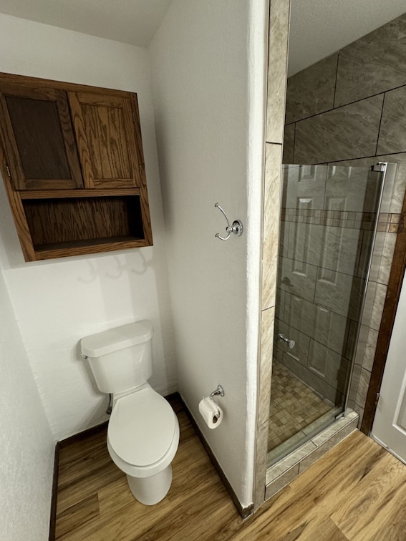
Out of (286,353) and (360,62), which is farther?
(286,353)

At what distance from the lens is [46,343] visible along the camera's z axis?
149 cm

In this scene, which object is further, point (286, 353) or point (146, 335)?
point (286, 353)

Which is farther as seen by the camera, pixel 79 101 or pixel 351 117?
pixel 351 117

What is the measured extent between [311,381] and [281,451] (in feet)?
1.96

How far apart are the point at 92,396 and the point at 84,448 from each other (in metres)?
0.33

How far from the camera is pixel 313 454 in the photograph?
4.73ft

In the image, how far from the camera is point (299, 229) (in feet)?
5.20

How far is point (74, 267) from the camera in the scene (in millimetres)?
1461

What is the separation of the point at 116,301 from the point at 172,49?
1351mm

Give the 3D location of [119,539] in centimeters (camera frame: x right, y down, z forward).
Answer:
(-40, 131, 122)

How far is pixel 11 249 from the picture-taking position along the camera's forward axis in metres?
1.30

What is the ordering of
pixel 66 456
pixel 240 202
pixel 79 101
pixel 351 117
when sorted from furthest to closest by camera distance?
pixel 66 456 → pixel 351 117 → pixel 79 101 → pixel 240 202

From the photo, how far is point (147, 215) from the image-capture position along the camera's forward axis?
4.35 ft

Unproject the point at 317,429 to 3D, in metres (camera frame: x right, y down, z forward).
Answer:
(0.74, 1.02, 1.56)

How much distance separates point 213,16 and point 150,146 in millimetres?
768

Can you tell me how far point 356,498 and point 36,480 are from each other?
1.61m

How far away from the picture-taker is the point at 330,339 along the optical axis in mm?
1697

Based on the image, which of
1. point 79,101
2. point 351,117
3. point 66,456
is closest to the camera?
point 79,101

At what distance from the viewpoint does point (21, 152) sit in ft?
3.52

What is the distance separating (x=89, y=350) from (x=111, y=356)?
0.13 meters

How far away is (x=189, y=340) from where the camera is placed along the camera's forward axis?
156 centimetres

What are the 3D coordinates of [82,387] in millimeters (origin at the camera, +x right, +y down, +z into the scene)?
(-781, 765, 1654)
